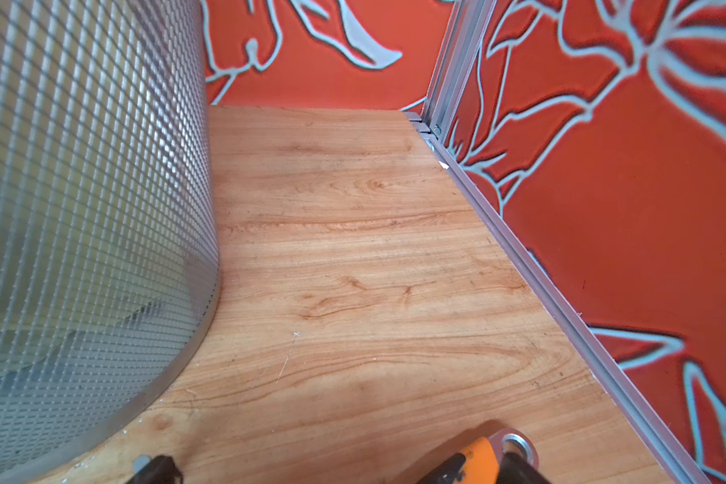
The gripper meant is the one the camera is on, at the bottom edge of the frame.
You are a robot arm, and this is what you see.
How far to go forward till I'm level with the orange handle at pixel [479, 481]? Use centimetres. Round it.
Looks like 4 centimetres.

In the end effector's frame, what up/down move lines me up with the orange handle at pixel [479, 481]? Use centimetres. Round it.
Move the gripper 6 centimetres down.

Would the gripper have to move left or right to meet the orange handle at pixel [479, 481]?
Right, I think.

